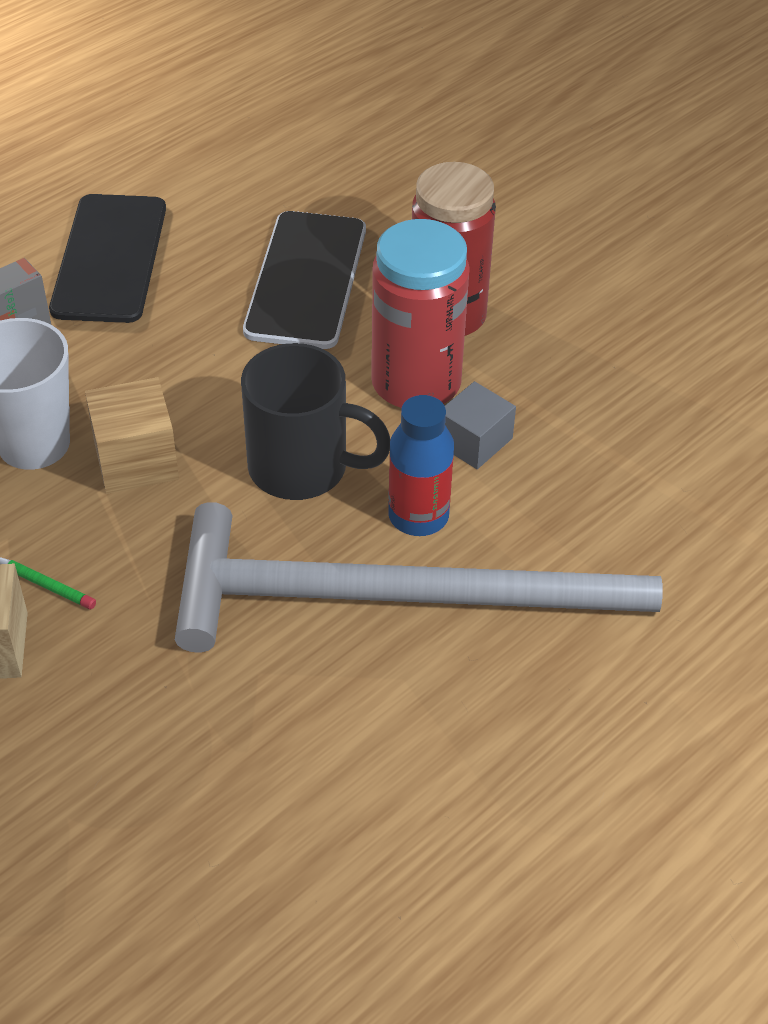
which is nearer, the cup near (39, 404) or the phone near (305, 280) The cup.
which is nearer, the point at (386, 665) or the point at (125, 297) The point at (386, 665).
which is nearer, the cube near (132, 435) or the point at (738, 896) The point at (738, 896).
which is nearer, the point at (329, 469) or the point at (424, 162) The point at (329, 469).
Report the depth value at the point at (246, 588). Approximately 105.8 centimetres.
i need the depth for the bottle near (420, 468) Approximately 105.7 centimetres.
